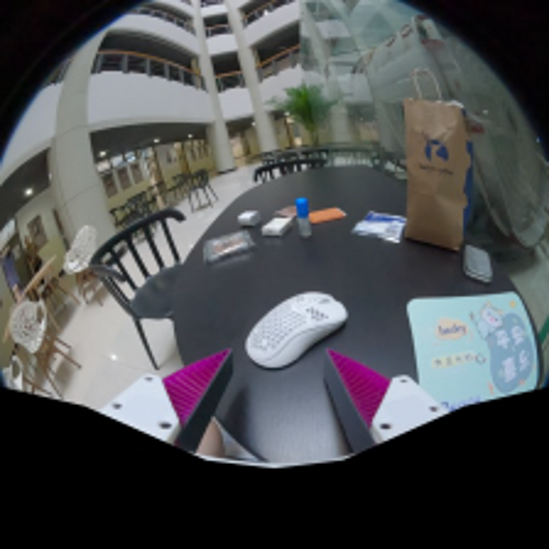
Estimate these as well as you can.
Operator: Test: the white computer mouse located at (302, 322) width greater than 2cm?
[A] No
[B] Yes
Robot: [B] Yes
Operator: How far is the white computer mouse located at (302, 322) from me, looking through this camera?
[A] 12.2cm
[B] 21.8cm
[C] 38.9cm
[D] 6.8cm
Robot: [B] 21.8cm
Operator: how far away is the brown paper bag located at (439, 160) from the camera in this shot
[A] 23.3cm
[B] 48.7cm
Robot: [A] 23.3cm
